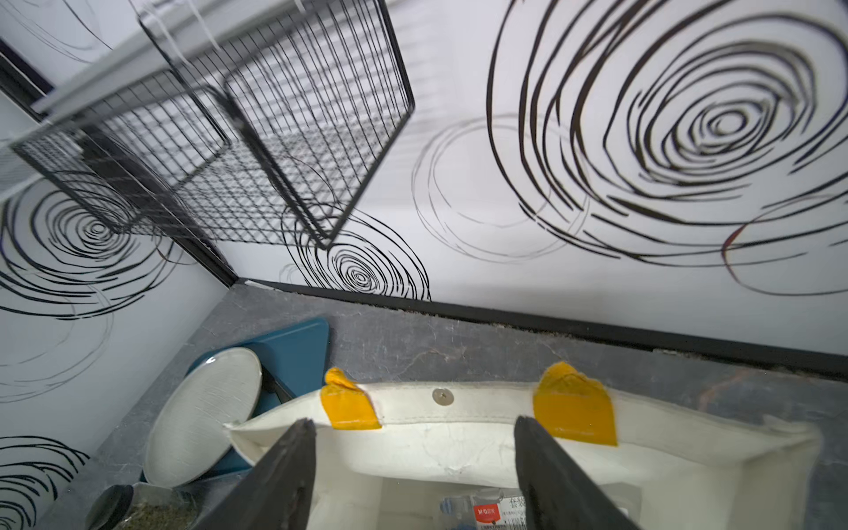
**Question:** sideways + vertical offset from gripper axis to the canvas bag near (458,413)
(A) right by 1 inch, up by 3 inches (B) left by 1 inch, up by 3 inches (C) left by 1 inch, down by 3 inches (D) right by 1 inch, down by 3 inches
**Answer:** D

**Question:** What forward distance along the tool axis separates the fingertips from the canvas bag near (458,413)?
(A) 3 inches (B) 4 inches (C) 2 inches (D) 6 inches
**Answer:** A

